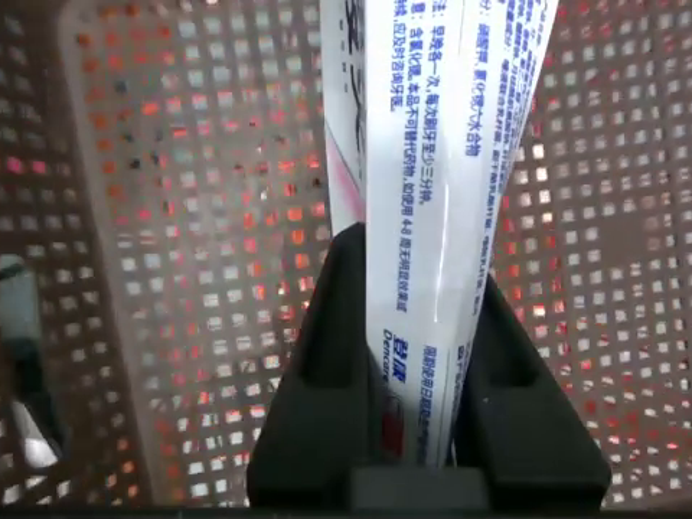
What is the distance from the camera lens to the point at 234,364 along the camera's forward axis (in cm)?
22.9

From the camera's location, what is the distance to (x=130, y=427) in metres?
0.223

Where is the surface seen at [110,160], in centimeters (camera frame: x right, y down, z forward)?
(-10.3, -4.3, 21.4)

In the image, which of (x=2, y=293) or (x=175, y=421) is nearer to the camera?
(x=2, y=293)

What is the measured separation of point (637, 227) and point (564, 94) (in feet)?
0.261

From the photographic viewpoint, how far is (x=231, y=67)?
0.212 m

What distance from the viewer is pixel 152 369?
226mm

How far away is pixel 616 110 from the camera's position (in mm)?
234

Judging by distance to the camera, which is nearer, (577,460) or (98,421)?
(577,460)

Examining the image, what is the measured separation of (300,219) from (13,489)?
0.143m

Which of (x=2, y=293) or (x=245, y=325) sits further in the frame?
(x=245, y=325)

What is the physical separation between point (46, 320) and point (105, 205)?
0.056 m

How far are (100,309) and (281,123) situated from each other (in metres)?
0.116

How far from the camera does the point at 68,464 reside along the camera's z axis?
0.187 meters

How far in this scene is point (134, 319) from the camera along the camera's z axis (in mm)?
223

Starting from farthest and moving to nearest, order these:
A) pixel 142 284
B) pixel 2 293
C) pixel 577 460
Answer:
pixel 142 284
pixel 2 293
pixel 577 460

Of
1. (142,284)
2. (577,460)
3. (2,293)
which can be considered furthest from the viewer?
(142,284)

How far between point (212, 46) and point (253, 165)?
2.07 inches

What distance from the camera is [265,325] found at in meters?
0.228

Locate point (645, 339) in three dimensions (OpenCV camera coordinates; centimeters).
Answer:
(16.2, 4.4, 24.9)

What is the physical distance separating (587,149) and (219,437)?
0.761ft

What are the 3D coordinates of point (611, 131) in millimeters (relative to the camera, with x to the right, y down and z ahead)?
(135, -65, 235)

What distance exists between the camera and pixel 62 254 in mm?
200
